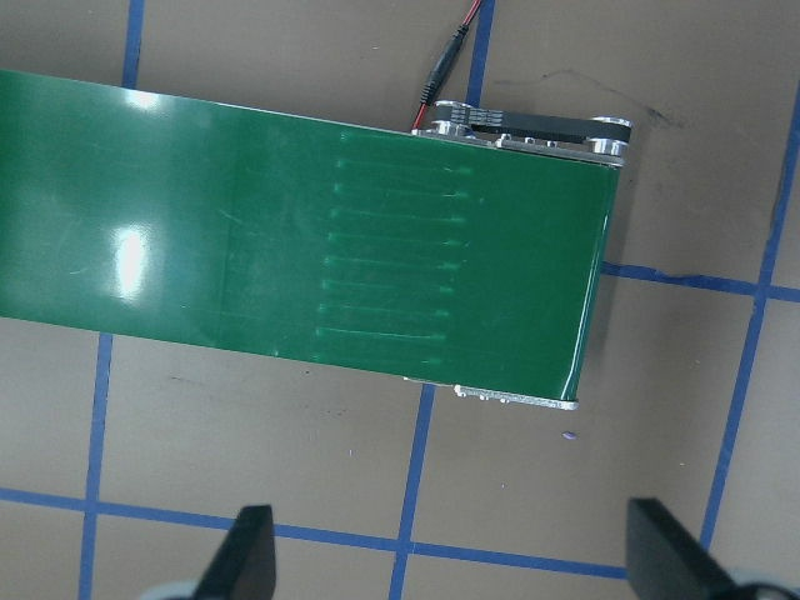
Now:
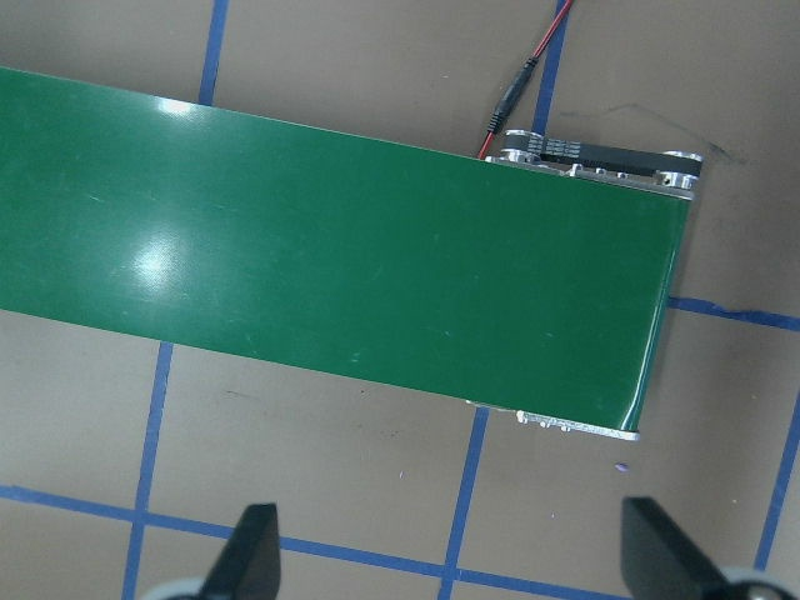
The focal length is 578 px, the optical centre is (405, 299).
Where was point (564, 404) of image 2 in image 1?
[503, 377]
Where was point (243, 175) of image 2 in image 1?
[163, 158]
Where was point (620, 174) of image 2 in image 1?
[550, 142]
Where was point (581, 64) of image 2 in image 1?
[514, 30]
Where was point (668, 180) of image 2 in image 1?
[598, 147]
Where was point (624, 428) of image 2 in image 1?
[563, 397]
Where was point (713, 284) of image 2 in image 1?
[653, 250]
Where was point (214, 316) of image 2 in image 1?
[143, 303]
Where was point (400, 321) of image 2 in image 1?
[333, 301]
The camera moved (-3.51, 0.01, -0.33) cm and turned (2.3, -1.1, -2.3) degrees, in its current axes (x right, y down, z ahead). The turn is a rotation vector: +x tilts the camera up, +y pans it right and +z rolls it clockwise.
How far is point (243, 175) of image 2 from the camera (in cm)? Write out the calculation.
Match in image 1: (163, 158)
Lens distortion: small
With the camera's turn undone = (163, 158) rotated by (-2.3, 1.1, 2.3) degrees = (183, 174)
Shift in x = 183 - 243 = -60 px
Pixels from centre = 183 - 405 = -222 px
Depth = (focal length * move right - pixels from centre * move ahead) / shift = (578 * (-3.51) - (-222) * (-0.33)) / (-60) = (-2028.78 - 73.26) / (-60) = -2102.04 / (-60) = 35.0 cm
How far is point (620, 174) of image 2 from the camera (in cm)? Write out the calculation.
Match in image 1: (550, 142)
Lens distortion: small
With the camera's turn undone = (550, 142) rotated by (-2.3, 1.1, 2.3) degrees = (566, 172)
Shift in x = 566 - 620 = -54 px
Pixels from centre = 566 - 405 = 161 px
Depth = (focal length * move right - pixels from centre * move ahead) / shift = (578 * (-3.51) - 161 * (-0.33)) / (-54) = (-2028.78 - (-53.13)) / (-54) = -1975.65 / (-54) = 36.6 cm
